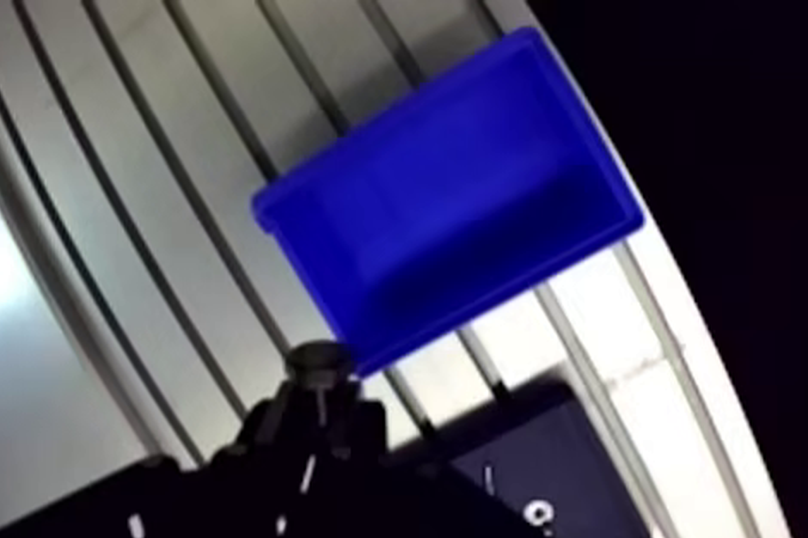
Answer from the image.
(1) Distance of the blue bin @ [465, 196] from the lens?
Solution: 35.3 cm
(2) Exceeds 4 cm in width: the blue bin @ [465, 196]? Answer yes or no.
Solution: yes
